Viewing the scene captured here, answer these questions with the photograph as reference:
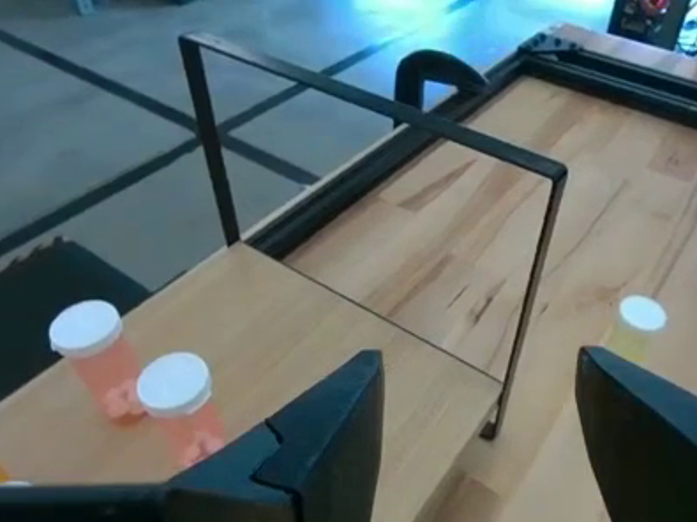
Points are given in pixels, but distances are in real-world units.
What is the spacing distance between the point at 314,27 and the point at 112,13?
3.420 feet

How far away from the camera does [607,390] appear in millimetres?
84

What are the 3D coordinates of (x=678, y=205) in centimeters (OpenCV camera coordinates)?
(29.0, -4.9, 46.9)

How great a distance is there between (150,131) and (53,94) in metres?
0.537

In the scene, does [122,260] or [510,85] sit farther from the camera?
[122,260]

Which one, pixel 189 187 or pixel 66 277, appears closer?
pixel 66 277

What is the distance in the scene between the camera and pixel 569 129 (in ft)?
1.859

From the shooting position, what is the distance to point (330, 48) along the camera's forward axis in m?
2.738

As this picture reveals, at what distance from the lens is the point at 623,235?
17.42 inches

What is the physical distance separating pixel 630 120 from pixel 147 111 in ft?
6.911

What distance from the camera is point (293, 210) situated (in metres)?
0.448

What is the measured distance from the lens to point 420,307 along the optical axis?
1.300 ft

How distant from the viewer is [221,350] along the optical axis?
31.9 cm

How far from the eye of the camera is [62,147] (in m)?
2.173

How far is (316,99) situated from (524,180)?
198.4 centimetres

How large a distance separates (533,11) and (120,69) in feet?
6.829

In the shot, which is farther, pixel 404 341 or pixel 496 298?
pixel 496 298

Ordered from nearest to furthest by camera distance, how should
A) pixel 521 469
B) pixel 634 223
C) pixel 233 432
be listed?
pixel 233 432
pixel 521 469
pixel 634 223

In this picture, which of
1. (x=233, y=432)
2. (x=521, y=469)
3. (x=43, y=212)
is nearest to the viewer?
(x=233, y=432)

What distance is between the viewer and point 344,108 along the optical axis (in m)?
2.322

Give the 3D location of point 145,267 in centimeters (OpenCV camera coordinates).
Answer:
(-55.8, 1.9, 168.8)

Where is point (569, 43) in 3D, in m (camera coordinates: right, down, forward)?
(0.268, -0.266, 0.669)

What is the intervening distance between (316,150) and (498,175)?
1638mm
